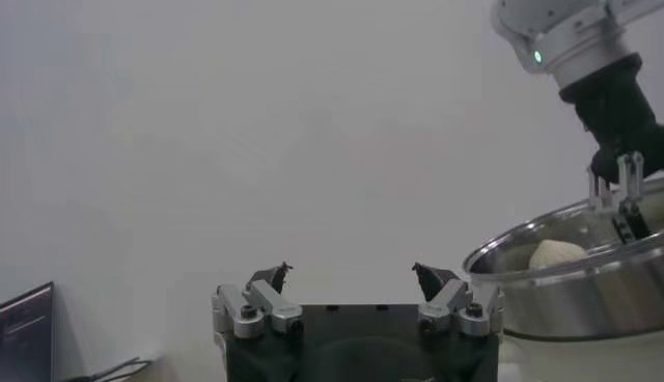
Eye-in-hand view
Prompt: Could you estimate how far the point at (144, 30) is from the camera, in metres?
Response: 0.726

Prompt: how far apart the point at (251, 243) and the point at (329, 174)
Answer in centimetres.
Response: 21.4

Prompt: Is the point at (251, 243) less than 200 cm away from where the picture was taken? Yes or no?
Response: yes

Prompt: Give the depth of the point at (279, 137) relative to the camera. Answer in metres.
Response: 0.707

